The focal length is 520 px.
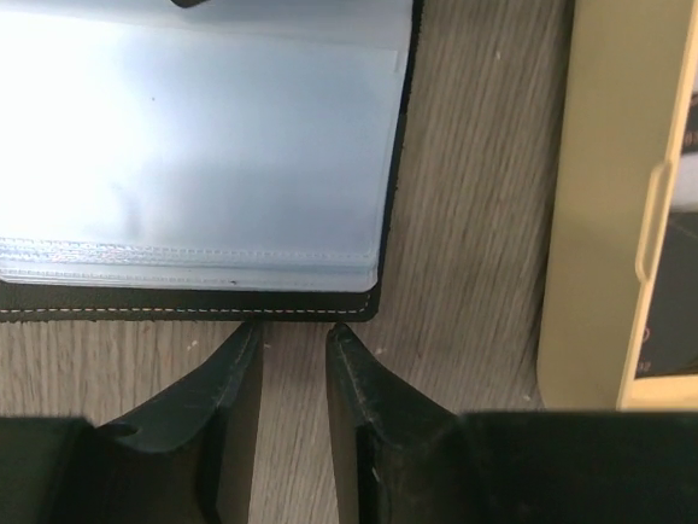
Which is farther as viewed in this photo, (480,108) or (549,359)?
(549,359)

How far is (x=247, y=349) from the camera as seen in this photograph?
0.383 ft

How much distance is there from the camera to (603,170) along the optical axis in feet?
0.403

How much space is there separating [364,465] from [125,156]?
0.089 meters

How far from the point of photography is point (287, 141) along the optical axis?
0.402ft

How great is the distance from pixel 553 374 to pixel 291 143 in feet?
0.327

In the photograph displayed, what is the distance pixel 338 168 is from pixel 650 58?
6.6 cm

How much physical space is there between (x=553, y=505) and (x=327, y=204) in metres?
0.104

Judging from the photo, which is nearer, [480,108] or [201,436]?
[201,436]

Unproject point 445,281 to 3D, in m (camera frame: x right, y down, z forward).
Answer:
(0.028, 0.006, 0.155)

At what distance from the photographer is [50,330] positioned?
136 millimetres

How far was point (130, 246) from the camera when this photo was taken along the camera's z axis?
0.403 ft

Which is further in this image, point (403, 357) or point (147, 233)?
point (403, 357)

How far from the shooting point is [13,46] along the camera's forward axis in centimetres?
10.3

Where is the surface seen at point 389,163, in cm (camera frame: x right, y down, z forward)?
(1.0, -2.4, 13.1)

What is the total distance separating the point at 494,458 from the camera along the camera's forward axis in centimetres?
3.4

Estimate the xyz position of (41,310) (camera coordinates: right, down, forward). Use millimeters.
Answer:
(-77, 12, 124)

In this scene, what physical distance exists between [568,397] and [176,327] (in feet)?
0.362

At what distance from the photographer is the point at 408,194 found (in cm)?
14.2

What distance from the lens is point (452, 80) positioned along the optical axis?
13.3 cm

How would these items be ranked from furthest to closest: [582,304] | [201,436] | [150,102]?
1. [582,304]
2. [150,102]
3. [201,436]

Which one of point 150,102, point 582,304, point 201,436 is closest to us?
point 201,436

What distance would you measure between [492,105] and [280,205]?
0.060 m
